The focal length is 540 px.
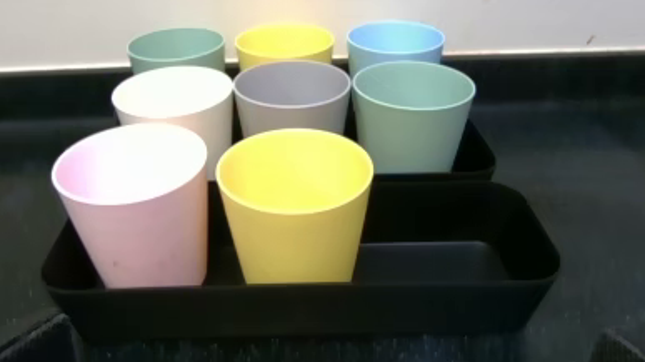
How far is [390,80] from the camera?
1.190 feet

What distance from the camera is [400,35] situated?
0.439 metres

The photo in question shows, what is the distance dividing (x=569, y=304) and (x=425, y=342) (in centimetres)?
9.0

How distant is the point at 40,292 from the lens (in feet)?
1.036

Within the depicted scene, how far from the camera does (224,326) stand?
0.278m

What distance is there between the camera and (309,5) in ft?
1.508

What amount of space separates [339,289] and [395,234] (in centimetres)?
9.2

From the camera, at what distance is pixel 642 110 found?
0.514m

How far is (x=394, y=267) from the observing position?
331 mm

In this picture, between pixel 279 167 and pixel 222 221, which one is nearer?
pixel 279 167

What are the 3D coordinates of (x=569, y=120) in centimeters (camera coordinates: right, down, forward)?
(22.2, -5.4, 49.5)

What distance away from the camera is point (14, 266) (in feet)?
1.103

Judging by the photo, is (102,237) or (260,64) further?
(260,64)

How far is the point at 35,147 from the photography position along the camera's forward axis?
46.8 centimetres

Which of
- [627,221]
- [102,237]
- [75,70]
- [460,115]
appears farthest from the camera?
[75,70]

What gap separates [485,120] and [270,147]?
0.274 meters

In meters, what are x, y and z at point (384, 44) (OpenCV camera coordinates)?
(0.049, -0.110, 0.438)

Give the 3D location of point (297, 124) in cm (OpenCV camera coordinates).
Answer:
(-1.6, -3.5, 33.1)

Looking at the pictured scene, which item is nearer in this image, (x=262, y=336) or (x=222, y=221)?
(x=262, y=336)

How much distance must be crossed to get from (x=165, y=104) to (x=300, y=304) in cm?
16.9

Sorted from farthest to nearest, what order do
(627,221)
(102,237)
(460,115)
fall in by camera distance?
(627,221), (460,115), (102,237)

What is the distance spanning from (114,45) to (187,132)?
0.244m

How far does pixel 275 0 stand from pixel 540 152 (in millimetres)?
254
